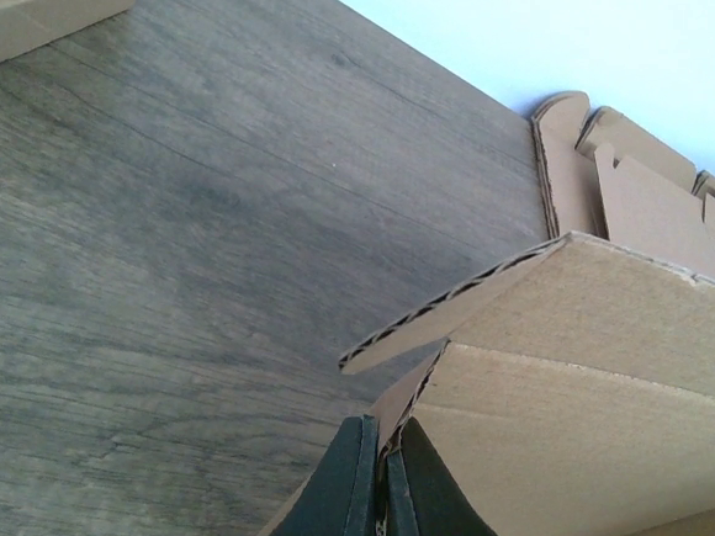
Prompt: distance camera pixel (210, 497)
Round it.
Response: about 19 cm

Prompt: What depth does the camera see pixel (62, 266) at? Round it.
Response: about 21 cm

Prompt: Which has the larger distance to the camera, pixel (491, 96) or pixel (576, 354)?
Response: pixel (491, 96)

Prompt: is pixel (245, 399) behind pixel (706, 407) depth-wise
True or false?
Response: true

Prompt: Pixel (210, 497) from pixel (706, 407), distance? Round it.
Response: about 17 cm

